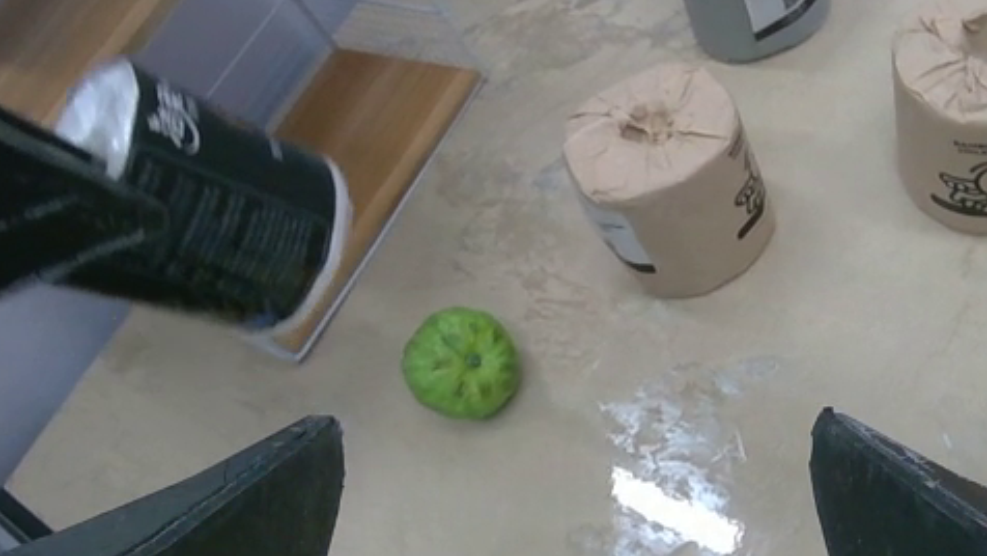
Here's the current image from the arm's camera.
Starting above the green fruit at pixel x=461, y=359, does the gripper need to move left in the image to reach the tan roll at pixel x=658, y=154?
no
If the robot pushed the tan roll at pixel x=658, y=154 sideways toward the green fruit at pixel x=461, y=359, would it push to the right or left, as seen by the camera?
left
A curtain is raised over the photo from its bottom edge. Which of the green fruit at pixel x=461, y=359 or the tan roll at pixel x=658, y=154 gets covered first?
the green fruit
